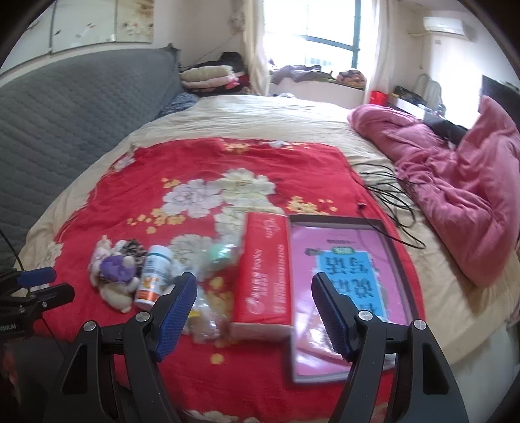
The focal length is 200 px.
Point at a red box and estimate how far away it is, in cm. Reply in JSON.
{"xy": [262, 313], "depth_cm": 20.8}
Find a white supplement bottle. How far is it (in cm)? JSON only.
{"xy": [156, 275], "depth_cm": 28.3}
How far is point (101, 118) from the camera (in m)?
0.68
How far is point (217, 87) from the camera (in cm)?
157.3
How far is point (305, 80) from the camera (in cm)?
224.6
